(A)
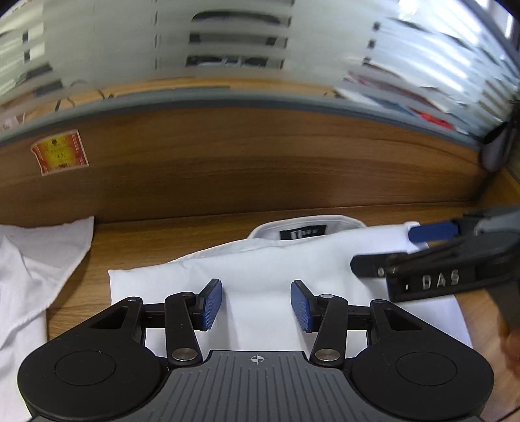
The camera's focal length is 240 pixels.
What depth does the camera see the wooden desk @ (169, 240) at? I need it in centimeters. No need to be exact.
~25 centimetres
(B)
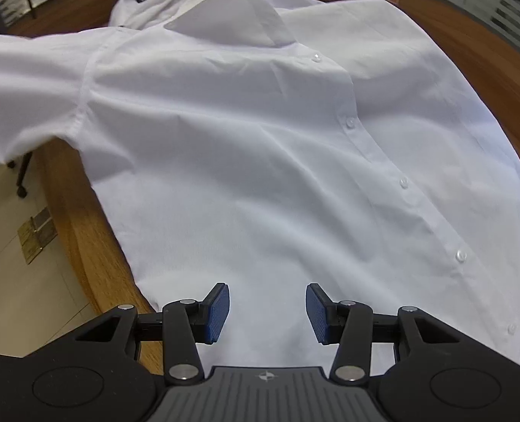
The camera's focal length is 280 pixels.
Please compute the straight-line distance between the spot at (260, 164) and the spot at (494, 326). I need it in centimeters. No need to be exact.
~24 centimetres
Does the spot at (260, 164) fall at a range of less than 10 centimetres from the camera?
no
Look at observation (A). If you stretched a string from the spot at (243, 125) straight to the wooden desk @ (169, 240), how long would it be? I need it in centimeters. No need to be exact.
~14 centimetres
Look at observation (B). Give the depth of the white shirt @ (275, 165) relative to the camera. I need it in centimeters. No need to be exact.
~21 centimetres
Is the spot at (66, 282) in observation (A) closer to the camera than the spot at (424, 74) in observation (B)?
yes
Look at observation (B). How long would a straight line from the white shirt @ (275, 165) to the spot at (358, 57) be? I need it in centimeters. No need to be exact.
~15 centimetres
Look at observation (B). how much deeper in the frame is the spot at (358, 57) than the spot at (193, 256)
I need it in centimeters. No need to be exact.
~4 centimetres
